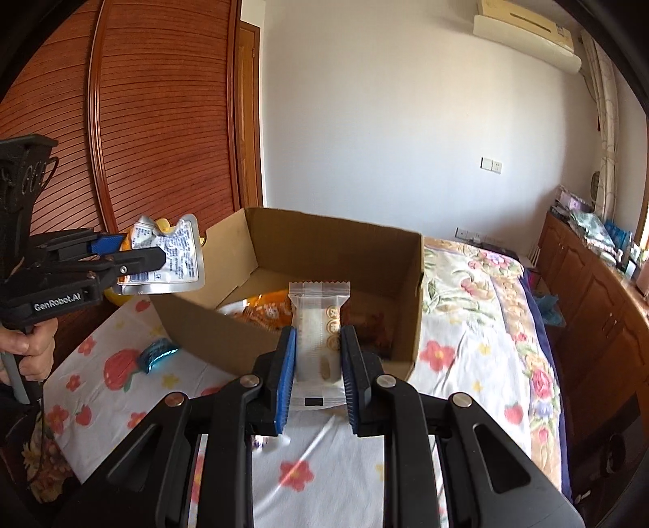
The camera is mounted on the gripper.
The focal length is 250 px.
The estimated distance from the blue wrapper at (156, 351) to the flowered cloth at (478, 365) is 42.7 centimetres.
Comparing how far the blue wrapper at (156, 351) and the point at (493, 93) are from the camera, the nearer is the blue wrapper at (156, 351).
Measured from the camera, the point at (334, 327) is 11.4 centimetres away.
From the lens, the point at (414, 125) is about 138.9 centimetres away.
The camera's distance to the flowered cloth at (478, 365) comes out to 26.6 centimetres.
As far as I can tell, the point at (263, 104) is 169.9 centimetres from the camera.
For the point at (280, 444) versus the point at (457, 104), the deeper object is the point at (457, 104).
